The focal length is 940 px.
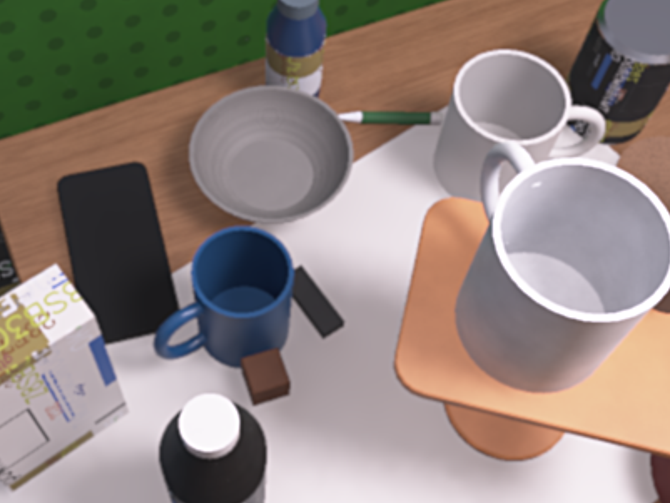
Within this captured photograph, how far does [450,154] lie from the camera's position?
0.716 m

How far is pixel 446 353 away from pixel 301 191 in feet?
0.801

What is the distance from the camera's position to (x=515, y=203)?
498 mm

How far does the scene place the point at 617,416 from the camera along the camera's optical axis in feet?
1.716

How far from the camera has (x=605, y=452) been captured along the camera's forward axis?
659mm

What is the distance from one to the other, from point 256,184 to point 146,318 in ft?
0.460

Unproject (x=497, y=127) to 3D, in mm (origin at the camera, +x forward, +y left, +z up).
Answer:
(778, -132, 101)

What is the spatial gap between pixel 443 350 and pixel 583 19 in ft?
1.432

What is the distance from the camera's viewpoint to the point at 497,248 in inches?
17.85

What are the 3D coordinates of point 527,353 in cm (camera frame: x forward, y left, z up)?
(48.5, -9.8, -5.2)

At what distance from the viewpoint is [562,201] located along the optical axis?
51.2 centimetres

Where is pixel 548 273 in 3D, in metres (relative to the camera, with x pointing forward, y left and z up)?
(0.558, -0.125, -0.013)

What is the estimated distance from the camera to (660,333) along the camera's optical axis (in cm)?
55.0

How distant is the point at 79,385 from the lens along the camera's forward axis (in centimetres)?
55.6

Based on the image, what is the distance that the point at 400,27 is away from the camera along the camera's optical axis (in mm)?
827
